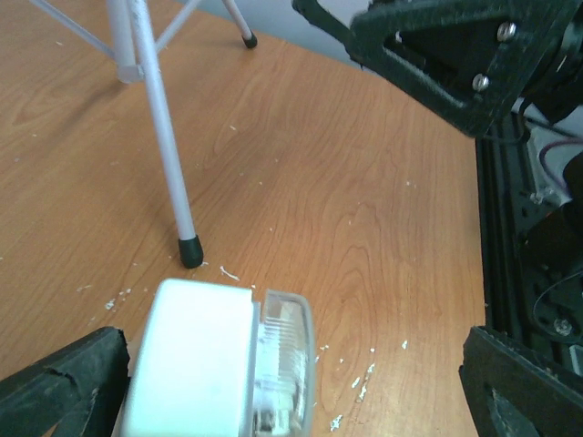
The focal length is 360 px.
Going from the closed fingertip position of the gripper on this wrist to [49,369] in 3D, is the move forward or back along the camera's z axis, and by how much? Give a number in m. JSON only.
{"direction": "back", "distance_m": 0.027}

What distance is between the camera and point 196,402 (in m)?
0.080

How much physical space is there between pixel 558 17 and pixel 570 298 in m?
0.328

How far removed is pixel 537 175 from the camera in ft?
1.653

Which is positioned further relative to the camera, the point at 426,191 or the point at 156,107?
the point at 426,191

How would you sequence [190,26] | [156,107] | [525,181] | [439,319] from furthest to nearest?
[190,26]
[525,181]
[439,319]
[156,107]

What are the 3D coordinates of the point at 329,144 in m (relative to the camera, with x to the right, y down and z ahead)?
(0.051, -0.095, 0.448)

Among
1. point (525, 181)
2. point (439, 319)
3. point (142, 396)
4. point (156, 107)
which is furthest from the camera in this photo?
point (525, 181)

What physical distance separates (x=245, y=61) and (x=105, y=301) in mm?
390

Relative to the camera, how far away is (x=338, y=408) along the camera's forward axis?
0.878ft

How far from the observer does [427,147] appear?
49.1 centimetres

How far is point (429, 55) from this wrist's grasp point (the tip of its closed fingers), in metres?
0.164

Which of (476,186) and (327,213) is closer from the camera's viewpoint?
(327,213)

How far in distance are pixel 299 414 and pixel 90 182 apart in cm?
32.5

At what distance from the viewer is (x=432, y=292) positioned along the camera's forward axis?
349 millimetres

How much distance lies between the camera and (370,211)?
1.297 feet

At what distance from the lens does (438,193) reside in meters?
0.439

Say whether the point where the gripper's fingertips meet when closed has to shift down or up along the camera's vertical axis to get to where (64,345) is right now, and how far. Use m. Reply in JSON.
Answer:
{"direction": "down", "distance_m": 0.055}

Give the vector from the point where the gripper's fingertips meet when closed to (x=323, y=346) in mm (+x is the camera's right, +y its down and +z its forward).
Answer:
(28, 70, 199)

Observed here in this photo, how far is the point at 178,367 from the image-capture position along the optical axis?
0.083m

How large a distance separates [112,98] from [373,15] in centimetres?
36.5

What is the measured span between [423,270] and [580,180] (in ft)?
0.529

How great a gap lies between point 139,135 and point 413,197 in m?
0.320

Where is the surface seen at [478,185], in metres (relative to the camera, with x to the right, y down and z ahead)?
(0.252, -0.046, 0.470)

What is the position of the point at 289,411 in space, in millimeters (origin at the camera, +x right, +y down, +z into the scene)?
(0, 48, 89)

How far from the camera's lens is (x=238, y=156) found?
0.401m

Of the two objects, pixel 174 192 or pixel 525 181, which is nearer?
pixel 174 192
